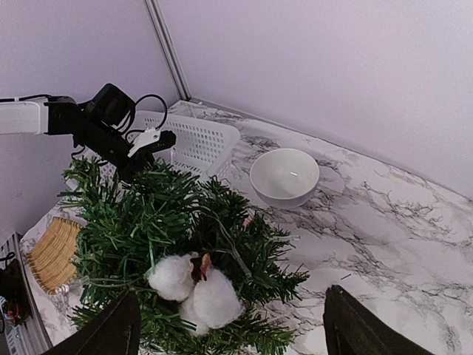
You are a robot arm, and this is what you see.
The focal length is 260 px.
Comparing the white bowl at pixel <284, 175> with the white cotton boll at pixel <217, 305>, is it an error to call the white bowl at pixel <284, 175> the smaller one?

yes

Placing ten identical items end to end, which would make the longer row: ten of the white bowl at pixel <284, 175> or the white cotton boll?

the white bowl

